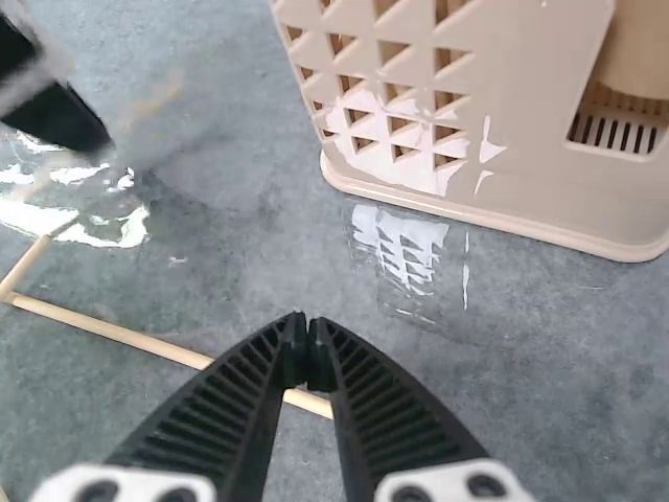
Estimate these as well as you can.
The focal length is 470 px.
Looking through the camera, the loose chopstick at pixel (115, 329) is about 201 mm away.
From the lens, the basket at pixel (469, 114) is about 141 mm away.
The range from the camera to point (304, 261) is 201 mm.
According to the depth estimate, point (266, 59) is 259 mm from the camera.
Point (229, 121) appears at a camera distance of 243 mm.
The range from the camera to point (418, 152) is 168 mm.
